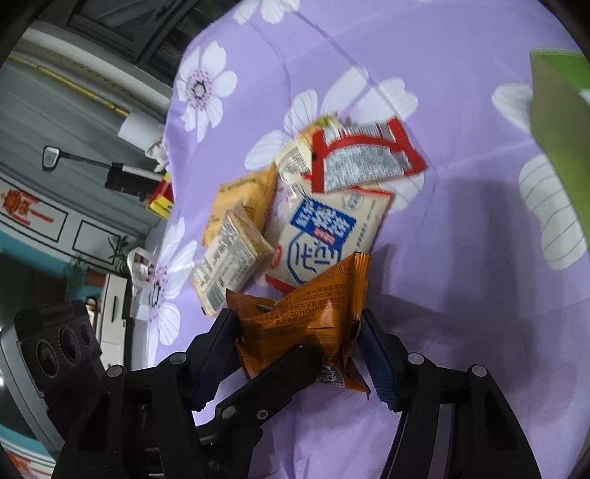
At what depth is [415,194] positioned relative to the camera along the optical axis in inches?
5.60

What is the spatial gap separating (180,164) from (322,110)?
1.418 feet

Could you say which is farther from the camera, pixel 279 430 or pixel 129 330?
pixel 129 330

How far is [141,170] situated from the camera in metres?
1.084

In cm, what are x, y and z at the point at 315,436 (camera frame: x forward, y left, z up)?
(11.4, -1.4, -12.9)

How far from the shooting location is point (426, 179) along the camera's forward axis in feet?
0.458

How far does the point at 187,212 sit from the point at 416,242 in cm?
35.0

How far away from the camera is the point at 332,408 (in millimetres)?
118

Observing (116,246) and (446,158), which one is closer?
(446,158)

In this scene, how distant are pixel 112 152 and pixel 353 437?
1671 mm

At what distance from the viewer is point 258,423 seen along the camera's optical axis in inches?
2.93

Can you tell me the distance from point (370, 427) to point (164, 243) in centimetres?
42.4

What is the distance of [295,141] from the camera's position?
198 millimetres

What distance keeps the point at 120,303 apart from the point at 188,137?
5.765 feet

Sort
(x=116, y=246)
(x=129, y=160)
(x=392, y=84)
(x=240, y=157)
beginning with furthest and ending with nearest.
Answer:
(x=116, y=246), (x=129, y=160), (x=240, y=157), (x=392, y=84)

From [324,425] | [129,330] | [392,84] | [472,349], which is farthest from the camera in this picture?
[129,330]

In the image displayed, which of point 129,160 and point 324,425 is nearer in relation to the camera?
point 324,425

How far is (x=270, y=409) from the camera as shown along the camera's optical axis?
7.9 cm

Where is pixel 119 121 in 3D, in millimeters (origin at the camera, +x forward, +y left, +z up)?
(881, 951, 663)

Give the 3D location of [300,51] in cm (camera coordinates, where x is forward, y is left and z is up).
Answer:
(33.2, -0.9, 35.3)

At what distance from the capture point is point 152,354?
0.292 metres

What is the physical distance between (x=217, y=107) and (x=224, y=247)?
426mm

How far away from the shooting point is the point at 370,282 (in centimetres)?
14.1
